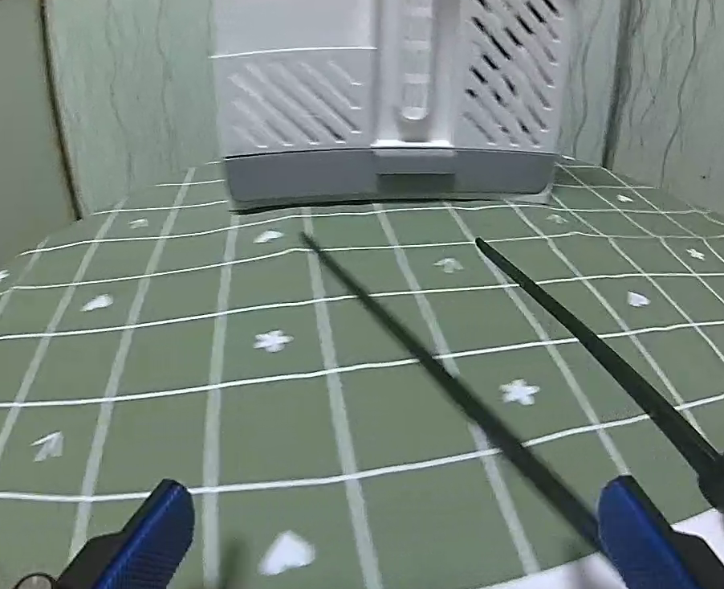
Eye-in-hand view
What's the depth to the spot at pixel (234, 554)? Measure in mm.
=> 133mm.
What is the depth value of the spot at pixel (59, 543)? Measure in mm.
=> 129mm.
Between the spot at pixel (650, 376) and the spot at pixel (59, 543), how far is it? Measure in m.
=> 0.249m.
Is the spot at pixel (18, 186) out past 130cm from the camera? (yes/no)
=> No.
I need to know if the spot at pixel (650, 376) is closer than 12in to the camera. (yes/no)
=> Yes.
